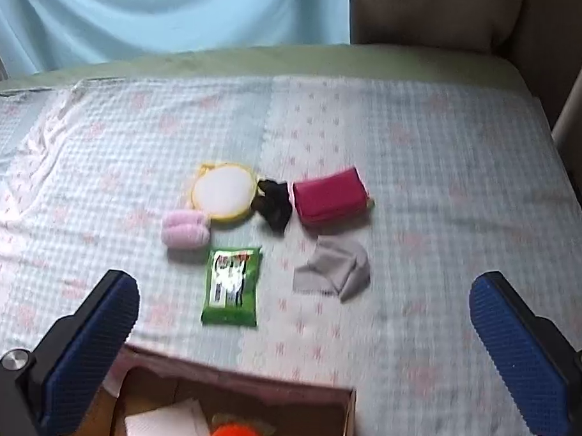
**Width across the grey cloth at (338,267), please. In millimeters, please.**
85 millimeters.

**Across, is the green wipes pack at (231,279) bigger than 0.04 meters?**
Yes.

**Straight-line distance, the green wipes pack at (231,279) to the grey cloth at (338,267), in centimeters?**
14.2 centimeters.

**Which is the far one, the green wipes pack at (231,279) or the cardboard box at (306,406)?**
The green wipes pack.

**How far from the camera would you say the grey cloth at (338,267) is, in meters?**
0.505 meters.

